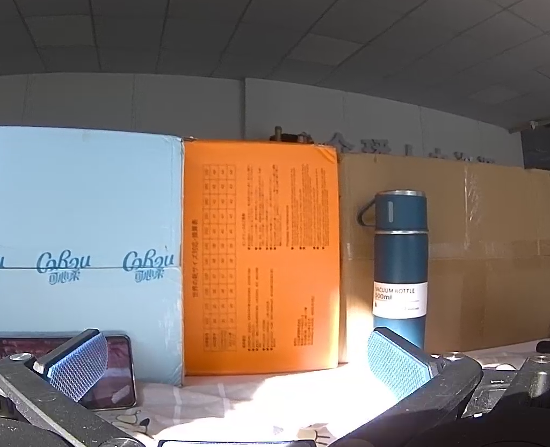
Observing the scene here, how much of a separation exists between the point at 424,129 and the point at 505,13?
2.300 meters

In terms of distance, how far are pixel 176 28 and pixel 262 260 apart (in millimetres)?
3055

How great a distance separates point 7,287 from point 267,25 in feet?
10.350

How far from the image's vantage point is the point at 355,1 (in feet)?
8.456

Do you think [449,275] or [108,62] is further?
[108,62]

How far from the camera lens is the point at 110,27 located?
2773mm

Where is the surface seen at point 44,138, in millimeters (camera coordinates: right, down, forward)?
(-214, -82, 327)

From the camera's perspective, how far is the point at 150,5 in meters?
2.530

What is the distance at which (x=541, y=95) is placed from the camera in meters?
3.854

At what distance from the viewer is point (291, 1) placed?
2612 mm

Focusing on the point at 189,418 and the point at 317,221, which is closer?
the point at 189,418

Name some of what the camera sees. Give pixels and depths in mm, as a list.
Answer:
- orange box (259, 257): 463 mm
- phone (119, 369): 336 mm
- cardboard box (452, 251): 511 mm

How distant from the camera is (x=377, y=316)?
1.435ft

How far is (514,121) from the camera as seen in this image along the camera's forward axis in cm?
484.3

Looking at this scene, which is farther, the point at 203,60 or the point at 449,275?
the point at 203,60

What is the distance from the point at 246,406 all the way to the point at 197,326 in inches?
5.62

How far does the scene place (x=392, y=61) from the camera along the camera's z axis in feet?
11.671

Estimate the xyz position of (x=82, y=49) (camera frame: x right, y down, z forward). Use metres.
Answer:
(-1.681, -1.578, 3.056)
